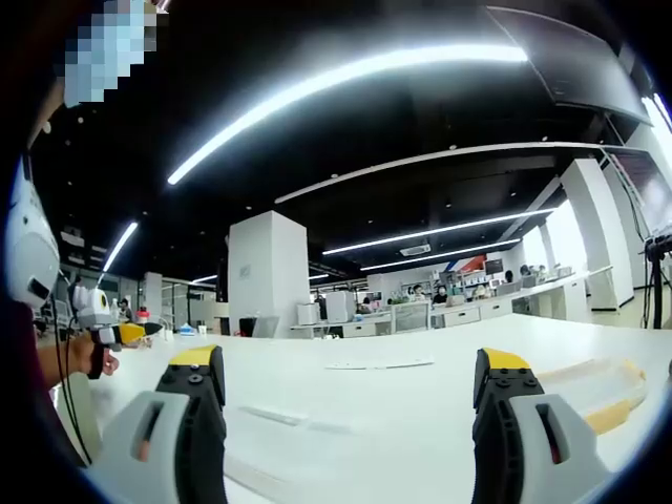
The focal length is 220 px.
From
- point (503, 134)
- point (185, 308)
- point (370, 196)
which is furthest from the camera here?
point (185, 308)

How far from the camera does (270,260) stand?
3235 mm

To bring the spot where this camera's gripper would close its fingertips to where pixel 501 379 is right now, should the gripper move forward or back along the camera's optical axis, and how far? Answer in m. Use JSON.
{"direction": "back", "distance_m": 0.065}

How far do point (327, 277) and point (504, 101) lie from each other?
5303mm

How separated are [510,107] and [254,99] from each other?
3032mm

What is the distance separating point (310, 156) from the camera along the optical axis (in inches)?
106.42

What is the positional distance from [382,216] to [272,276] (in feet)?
8.320

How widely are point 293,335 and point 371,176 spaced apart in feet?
8.918

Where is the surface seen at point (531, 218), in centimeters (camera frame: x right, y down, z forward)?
(501.2, -102.9, 451.2)

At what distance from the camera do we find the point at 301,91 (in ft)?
4.910

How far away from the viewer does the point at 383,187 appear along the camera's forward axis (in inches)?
138.79

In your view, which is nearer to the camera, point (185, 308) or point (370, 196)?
point (370, 196)

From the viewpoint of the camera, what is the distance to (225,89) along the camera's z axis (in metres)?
1.433

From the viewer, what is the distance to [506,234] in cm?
519.8

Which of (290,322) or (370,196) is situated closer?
(290,322)

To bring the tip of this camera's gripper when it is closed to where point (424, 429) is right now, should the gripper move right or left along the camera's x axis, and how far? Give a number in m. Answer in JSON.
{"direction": "right", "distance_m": 0.080}

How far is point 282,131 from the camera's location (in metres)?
2.228

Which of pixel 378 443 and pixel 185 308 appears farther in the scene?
pixel 185 308

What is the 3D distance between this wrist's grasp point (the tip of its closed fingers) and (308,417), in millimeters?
252

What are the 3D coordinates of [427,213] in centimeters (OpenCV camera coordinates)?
(169.0, -92.0, 452.5)

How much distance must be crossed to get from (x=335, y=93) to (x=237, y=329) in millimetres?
3623

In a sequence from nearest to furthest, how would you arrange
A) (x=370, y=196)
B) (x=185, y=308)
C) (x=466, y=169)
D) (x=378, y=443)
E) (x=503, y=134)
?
(x=378, y=443) → (x=503, y=134) → (x=466, y=169) → (x=370, y=196) → (x=185, y=308)

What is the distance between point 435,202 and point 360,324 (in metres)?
2.908

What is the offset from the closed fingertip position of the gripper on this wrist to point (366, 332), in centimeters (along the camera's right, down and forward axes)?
(19.5, 84.1, 237.7)

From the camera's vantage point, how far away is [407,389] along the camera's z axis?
35.0 cm

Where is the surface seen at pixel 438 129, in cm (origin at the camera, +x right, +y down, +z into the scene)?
(115.3, -164.5, 237.6)

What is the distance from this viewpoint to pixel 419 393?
12.59 inches
